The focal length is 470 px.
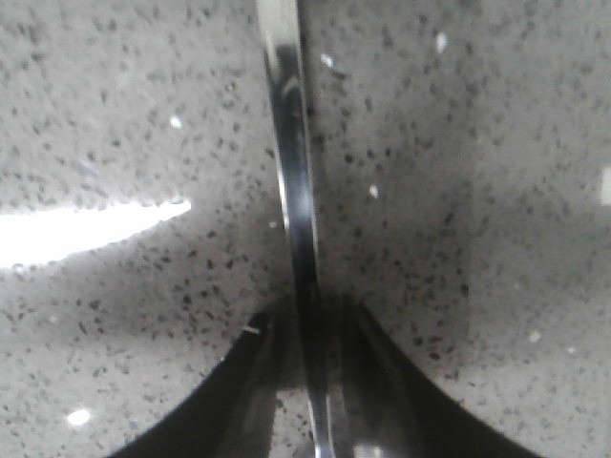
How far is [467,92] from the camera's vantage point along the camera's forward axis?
4.40 inches

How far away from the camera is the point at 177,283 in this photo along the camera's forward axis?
11.6cm

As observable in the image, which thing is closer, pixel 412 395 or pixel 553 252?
pixel 412 395

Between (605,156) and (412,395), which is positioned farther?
(605,156)

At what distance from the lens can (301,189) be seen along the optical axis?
0.112m

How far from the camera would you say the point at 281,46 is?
0.103 m

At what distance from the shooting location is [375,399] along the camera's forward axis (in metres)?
0.081

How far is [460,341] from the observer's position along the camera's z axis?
5.10 inches

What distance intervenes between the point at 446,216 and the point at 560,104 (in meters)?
0.038

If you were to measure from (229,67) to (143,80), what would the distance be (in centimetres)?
1.9

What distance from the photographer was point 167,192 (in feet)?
0.359

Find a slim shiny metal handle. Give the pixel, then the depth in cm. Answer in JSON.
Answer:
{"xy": [291, 191], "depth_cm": 11.2}

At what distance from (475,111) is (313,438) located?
0.097 metres

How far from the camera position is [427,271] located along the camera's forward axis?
0.123 metres

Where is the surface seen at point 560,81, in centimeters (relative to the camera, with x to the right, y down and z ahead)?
(6.2, -3.3, 11.4)

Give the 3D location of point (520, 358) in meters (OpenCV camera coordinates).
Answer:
(0.061, 0.039, 0.133)

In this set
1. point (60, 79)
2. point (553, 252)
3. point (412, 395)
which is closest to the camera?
point (412, 395)

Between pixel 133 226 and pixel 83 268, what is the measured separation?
0.051 ft
